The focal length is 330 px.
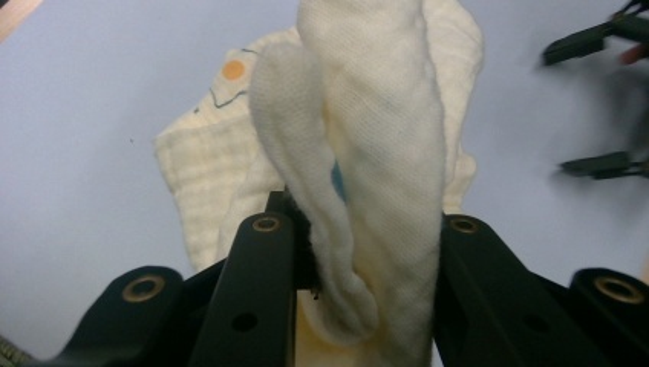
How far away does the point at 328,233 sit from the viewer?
78mm

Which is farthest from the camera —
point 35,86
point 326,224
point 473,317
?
point 35,86

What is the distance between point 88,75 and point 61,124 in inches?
1.68

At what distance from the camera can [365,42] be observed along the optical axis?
0.068m

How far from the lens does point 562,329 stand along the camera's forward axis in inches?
1.99

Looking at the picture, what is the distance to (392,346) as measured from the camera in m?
0.078

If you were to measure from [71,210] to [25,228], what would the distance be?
3.1 centimetres

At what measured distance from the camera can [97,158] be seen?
24.4 cm

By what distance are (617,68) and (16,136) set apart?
0.487m

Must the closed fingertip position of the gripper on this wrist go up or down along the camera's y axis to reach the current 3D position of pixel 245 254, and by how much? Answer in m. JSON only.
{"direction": "down", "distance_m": 0.019}

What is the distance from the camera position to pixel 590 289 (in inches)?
2.40

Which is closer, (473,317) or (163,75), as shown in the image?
(473,317)

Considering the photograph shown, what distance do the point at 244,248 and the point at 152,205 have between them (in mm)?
202

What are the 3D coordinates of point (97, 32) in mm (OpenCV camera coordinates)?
(-182, -121, 263)

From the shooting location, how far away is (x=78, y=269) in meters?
0.228

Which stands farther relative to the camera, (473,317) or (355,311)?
(355,311)

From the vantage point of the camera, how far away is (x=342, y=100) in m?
0.071

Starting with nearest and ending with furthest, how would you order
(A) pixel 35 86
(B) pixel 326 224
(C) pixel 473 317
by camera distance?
1. (C) pixel 473 317
2. (B) pixel 326 224
3. (A) pixel 35 86

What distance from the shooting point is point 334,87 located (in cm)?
7.1

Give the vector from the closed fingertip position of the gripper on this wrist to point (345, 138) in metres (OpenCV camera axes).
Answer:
(0.000, -0.005, -0.036)

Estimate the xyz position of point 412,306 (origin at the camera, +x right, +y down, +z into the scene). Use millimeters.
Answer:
(19, 27, 73)

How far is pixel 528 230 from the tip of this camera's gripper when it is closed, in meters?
0.215

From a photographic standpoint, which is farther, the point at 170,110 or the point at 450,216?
the point at 170,110

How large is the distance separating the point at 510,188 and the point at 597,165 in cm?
5.6

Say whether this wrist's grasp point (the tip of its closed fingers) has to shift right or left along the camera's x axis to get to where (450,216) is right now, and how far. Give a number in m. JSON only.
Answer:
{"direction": "right", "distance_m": 0.027}

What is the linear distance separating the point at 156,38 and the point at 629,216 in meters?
0.403

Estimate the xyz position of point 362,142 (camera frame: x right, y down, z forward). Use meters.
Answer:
(0.008, -0.009, 0.069)
